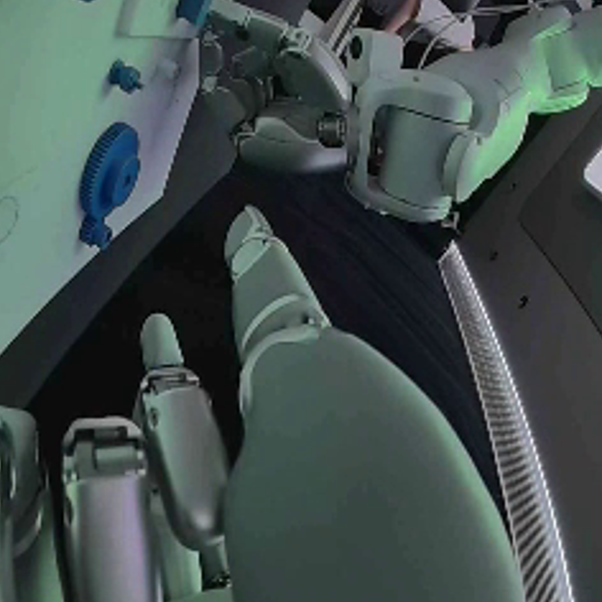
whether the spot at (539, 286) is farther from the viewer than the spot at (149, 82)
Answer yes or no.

Yes

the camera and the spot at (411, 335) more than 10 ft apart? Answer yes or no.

No

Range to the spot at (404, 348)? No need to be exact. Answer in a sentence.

The camera sees the spot at (404, 348) at a depth of 5 ft.

